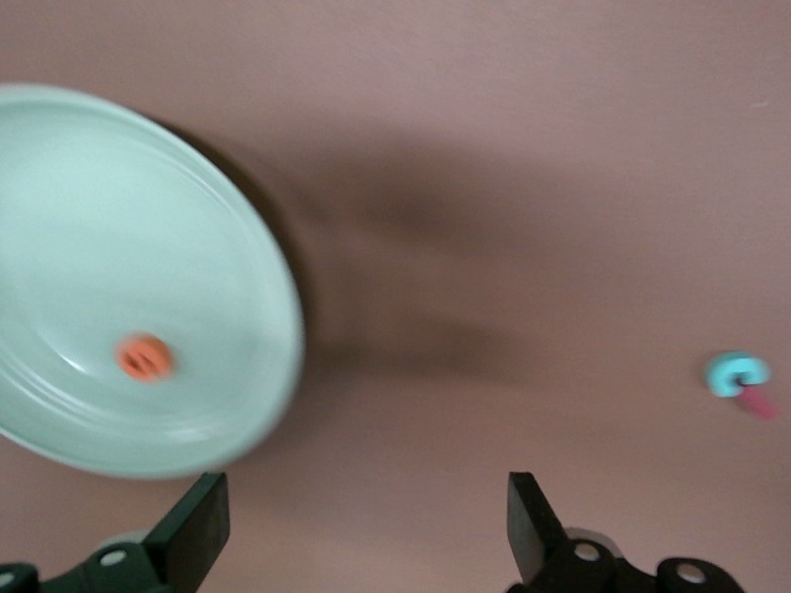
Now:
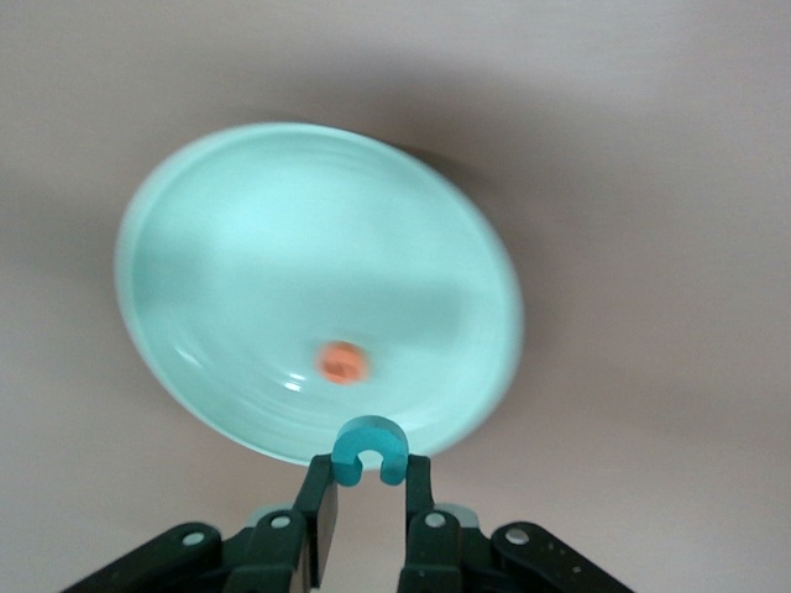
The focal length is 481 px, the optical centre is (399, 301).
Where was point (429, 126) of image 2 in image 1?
[199, 107]
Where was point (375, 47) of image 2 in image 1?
[134, 26]
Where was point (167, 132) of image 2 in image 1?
out of view
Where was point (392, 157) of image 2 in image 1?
[153, 133]
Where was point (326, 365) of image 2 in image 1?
[126, 357]
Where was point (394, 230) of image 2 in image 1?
[176, 213]
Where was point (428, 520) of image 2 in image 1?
on the gripper
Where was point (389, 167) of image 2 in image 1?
[159, 146]
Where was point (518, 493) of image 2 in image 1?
[352, 504]
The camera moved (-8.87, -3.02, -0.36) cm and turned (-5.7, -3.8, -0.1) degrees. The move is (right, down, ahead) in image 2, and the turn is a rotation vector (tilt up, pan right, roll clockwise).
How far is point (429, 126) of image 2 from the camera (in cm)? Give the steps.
Same point in image 1: (199, 107)
Lens distortion: small
Corrected for the turn = (199, 107) rotated by (5.7, 3.8, 0.1) degrees = (228, 54)
Parallax in x = 228 − 429 = -201 px
Pixels from centre = 228 − 399 = -171 px
Depth = (focal length × move right − pixels from centre × move ahead) / parallax = (481 × (-8.87) − (-171) × (-0.36)) / (-201) = (-4266.47 − 61.56) / (-201) = -4328.03 / (-201) = 21.5 cm
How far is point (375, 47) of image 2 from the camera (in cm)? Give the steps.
Same point in image 1: (134, 26)
Lens distortion: small
Corrected for the turn = (134, 26) rotated by (5.7, 3.8, 0.1) degrees = (159, -31)
Parallax in x = 159 − 375 = -216 px
Pixels from centre = 159 − 399 = -240 px
Depth = (focal length × move right − pixels from centre × move ahead) / parallax = (481 × (-8.87) − (-240) × (-0.36)) / (-216) = (-4266.47 − 86.4) / (-216) = -4352.87 / (-216) = 20.2 cm
